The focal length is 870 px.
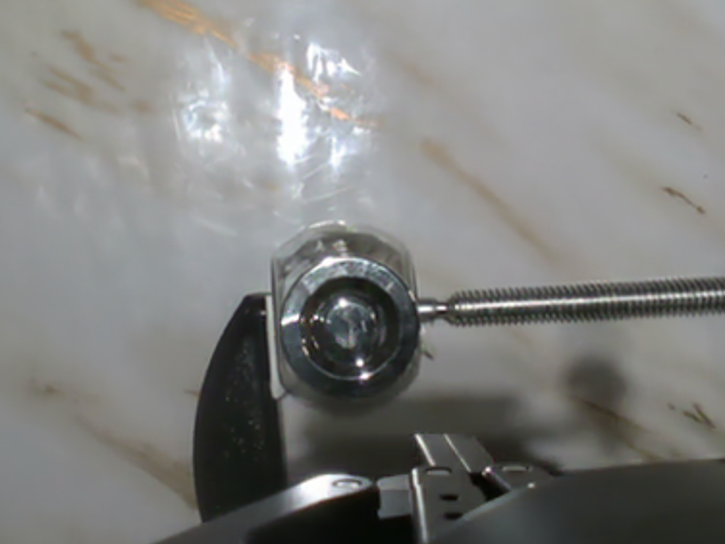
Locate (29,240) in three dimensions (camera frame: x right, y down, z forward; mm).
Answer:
(-155, -15, 398)

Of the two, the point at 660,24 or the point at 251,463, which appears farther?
the point at 660,24

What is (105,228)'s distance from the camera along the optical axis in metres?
0.400

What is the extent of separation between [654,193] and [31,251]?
0.956ft

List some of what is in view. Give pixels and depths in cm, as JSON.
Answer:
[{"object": "lid", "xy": [344, 326], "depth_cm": 33.5}]

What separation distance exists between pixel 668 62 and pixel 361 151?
0.147 metres

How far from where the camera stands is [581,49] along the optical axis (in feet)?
1.350

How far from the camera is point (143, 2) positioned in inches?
15.68

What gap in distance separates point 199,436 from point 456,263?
0.467 feet

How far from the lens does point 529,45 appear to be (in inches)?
16.14

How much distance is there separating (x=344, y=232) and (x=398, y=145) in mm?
49

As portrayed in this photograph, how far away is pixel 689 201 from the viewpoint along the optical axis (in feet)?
1.369

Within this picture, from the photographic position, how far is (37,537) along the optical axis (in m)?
0.403

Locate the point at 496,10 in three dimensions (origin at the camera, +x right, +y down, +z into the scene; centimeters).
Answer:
(6.2, -12.1, 40.9)

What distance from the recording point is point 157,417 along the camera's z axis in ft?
1.328

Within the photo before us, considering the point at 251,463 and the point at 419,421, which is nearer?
the point at 251,463

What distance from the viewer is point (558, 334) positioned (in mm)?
415
